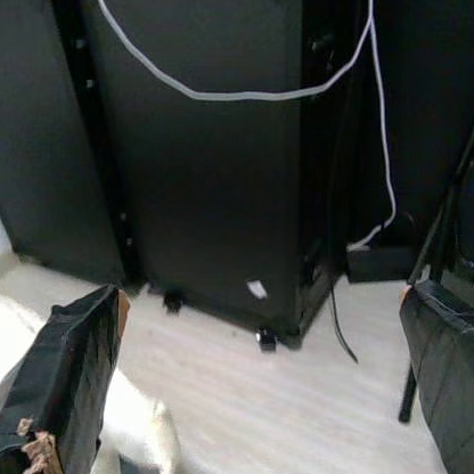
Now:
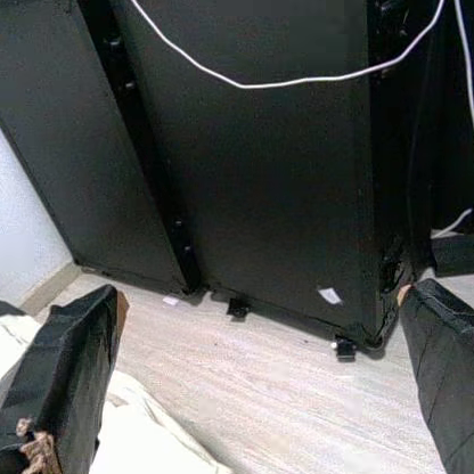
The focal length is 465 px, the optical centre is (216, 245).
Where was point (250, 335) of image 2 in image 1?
[183, 326]
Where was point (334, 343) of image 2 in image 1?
[258, 335]
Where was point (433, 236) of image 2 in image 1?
[349, 248]
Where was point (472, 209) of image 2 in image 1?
[381, 226]
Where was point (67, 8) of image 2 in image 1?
[39, 6]
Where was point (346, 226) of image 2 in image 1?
[275, 225]
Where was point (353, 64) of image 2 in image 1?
[288, 84]
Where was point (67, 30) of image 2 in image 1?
[36, 26]
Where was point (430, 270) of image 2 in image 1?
[344, 277]
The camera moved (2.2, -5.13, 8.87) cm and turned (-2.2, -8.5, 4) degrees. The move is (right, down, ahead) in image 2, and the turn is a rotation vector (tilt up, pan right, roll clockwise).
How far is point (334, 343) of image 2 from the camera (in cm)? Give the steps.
Match in image 1: (258, 335)
Lens distortion: small
Corrected for the turn = (258, 335) rotated by (2.2, 8.5, -4) degrees = (334, 313)
Parallax in y = 313 − 343 = -30 px
Pixels from centre = 313 − 245 = 68 px
Depth = (focal length × move down − pixels from centre × move ahead) ÷ parallax = (465 × (-5.13) − 68 × 8.87) ÷ (-30) = (-2385.45 − 603.16) ÷ (-30) = -2988.61 ÷ (-30) = 99.6 cm
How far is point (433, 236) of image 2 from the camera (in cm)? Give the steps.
Match in image 1: (349, 248)
Lens distortion: small
Corrected for the turn = (349, 248) rotated by (2.2, 8.5, -4) degrees = (427, 217)
Parallax in y = 217 − 236 = -19 px
Pixels from centre = 217 − 245 = -28 px
Depth = (focal length × move down − pixels from centre × move ahead) ÷ parallax = (465 × (-5.13) − (-28) × 8.87) ÷ (-19) = (-2385.45 − (-248.36)) ÷ (-19) = -2137.09 ÷ (-19) = 112.5 cm
